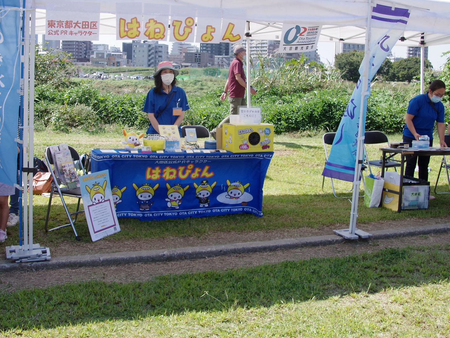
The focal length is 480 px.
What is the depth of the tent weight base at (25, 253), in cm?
403.9
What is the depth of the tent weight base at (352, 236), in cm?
493.8
